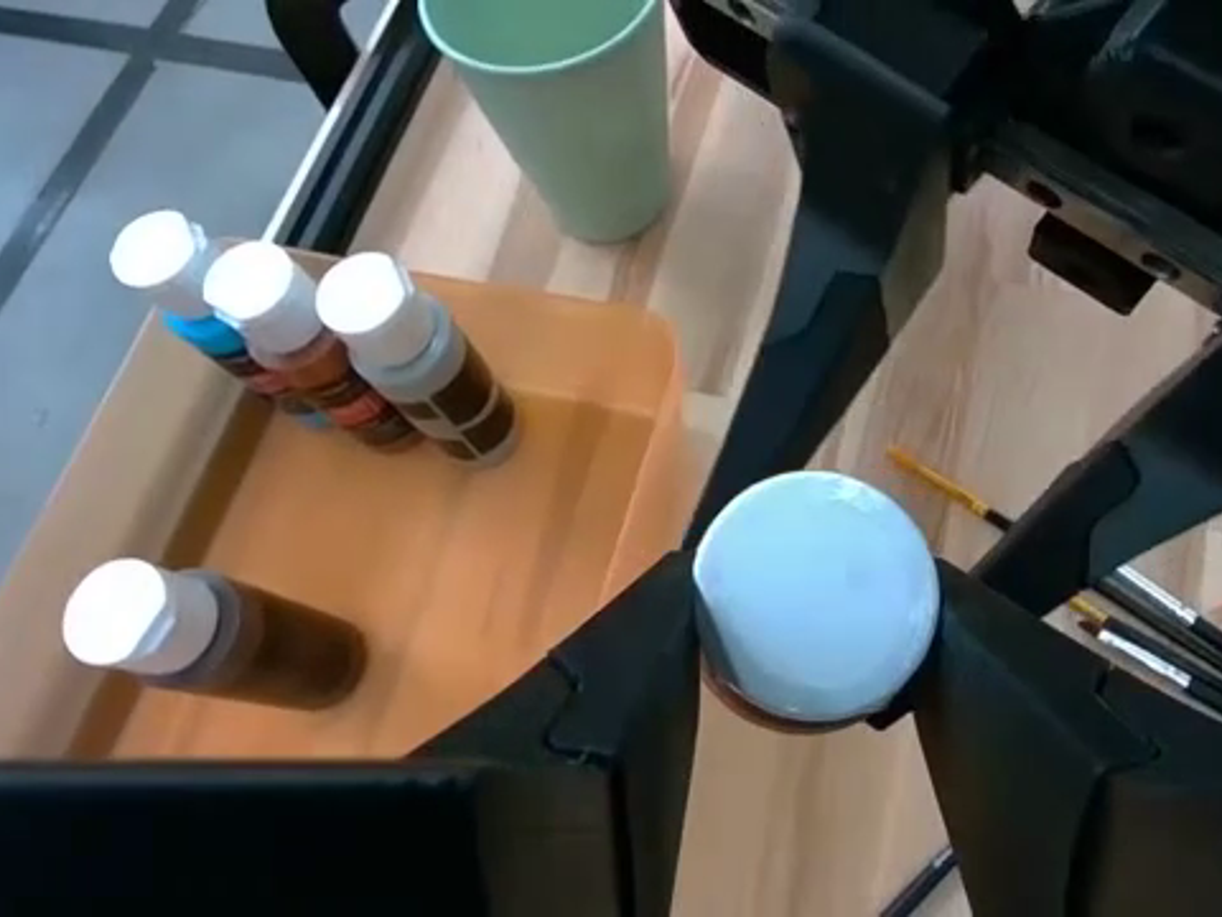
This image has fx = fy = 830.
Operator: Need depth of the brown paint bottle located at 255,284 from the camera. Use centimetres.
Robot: Maybe 23.7 cm.
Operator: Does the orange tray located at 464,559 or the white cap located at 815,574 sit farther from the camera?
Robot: The orange tray is further away.
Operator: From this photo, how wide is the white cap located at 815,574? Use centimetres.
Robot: It's about 2.6 cm across.
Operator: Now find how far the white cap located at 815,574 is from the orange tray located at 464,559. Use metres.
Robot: Close to 0.245 m.
